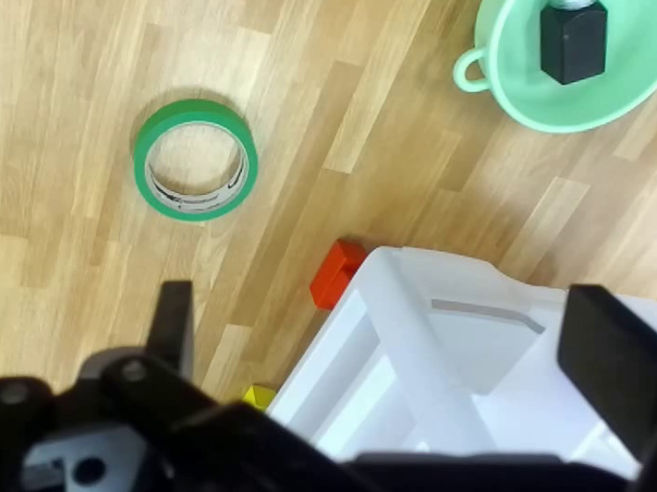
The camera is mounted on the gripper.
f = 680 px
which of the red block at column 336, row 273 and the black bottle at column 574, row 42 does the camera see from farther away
the red block
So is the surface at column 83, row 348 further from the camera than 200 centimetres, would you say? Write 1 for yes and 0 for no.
0
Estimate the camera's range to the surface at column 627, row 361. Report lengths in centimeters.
about 14.0 centimetres
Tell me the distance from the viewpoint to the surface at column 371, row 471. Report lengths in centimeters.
about 9.4 centimetres
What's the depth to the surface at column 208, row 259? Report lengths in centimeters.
about 62.2 centimetres
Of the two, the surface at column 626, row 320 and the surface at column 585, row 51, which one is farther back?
the surface at column 585, row 51
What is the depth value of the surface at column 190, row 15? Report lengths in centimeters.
about 49.0 centimetres
